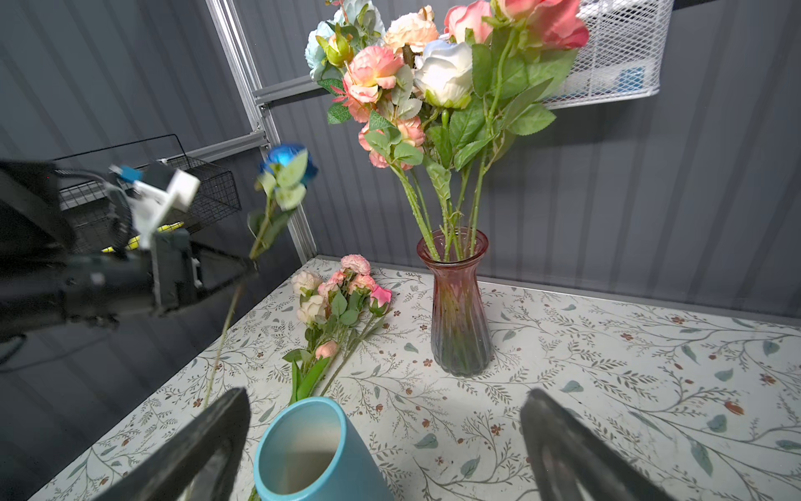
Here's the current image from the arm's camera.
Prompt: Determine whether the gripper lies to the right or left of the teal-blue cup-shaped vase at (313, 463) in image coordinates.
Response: Right

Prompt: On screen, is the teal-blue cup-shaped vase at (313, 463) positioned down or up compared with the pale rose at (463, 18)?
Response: Down

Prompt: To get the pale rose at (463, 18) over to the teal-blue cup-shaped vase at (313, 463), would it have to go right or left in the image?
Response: Left

